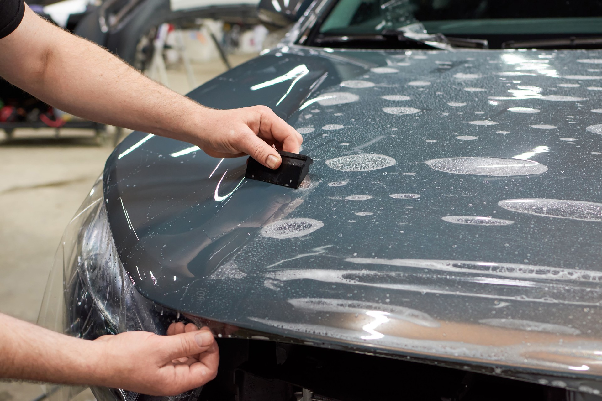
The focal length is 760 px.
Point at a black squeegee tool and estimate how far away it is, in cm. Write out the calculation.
Pixel: (283, 172)
Opposite edges: (244, 174), (308, 167)
Size in the image = √((308 - 244)² + (174 - 167)²) = 64 px
Physical size ≈ 8.2 cm
Distance from the camera = focal length · physical size / size in the image = 760 · 8.2 / 64 = 97.4 cm
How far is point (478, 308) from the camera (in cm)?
73.1
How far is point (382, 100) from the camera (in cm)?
115.7
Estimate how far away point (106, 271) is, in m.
0.979
